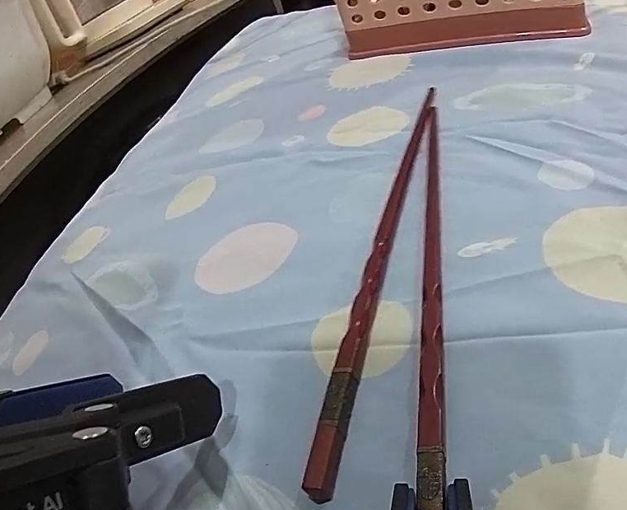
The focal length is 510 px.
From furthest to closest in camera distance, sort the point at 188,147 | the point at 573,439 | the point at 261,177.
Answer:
the point at 188,147
the point at 261,177
the point at 573,439

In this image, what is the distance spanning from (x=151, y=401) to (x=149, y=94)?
675mm

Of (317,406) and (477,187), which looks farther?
(477,187)

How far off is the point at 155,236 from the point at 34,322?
3.69 inches

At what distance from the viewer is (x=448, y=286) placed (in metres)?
0.17

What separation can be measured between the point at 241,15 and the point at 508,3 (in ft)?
1.60

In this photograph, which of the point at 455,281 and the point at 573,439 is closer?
the point at 573,439

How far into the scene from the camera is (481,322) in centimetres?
14.9

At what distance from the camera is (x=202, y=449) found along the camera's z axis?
15.5cm

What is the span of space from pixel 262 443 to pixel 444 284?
0.08 m

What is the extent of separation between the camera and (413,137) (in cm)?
25.1

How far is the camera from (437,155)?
231 mm

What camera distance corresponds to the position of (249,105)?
38.2 centimetres

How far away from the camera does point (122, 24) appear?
623mm

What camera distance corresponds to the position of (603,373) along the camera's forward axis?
12.0 centimetres

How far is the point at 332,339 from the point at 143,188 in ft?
0.75

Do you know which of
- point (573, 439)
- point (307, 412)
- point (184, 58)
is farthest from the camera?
point (184, 58)

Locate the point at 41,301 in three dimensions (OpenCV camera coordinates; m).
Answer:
(-0.174, 0.019, 0.291)

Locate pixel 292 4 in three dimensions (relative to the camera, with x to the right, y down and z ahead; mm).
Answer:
(-60, -444, 829)

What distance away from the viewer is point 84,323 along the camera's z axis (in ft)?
0.81

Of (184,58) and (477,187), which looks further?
(184,58)

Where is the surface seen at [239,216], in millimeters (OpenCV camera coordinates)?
(-37, -20, 255)

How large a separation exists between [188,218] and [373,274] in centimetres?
13.4
